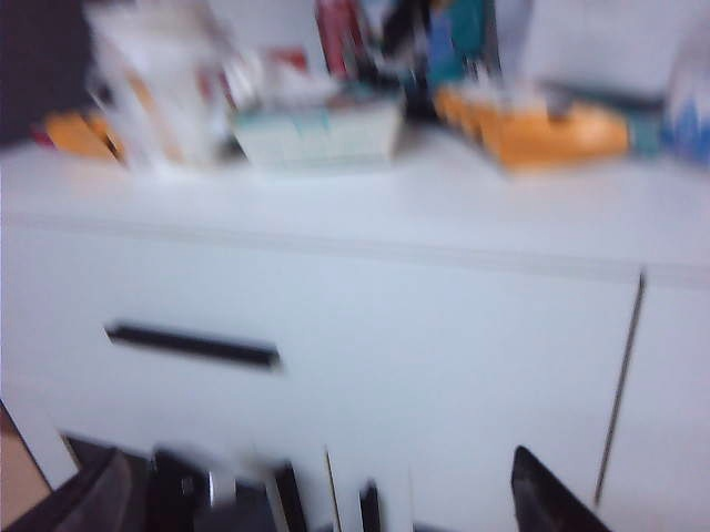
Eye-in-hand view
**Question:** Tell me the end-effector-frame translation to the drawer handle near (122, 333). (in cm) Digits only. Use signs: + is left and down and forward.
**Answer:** +19.0, +18.1, +25.5

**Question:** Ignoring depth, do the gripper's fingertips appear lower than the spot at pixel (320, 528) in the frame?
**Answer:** no

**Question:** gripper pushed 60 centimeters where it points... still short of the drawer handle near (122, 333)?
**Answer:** no

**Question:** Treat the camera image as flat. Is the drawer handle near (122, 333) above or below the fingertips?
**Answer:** above

